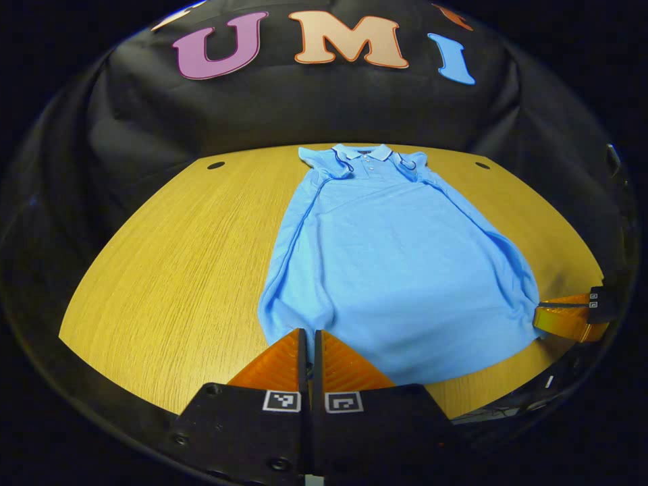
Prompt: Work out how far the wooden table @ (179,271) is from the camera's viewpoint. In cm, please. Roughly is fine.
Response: About 22 cm.

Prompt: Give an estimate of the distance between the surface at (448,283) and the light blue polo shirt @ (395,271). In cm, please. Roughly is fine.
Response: Looks like 6 cm.

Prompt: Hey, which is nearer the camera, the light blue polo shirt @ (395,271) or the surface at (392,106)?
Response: Closer: the light blue polo shirt @ (395,271)

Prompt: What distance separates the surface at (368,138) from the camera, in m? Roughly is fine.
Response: It's roughly 0.60 m from the lens.

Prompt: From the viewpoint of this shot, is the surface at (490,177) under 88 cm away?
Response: Yes

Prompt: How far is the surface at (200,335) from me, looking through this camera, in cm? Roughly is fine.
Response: Somewhere near 16 cm.

